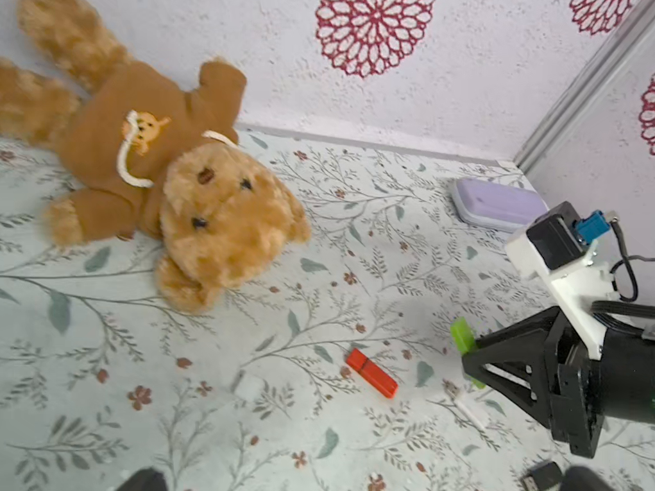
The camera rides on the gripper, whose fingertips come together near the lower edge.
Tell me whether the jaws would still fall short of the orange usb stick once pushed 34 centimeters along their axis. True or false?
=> false
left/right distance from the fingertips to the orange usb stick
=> left: 1.4 centimeters
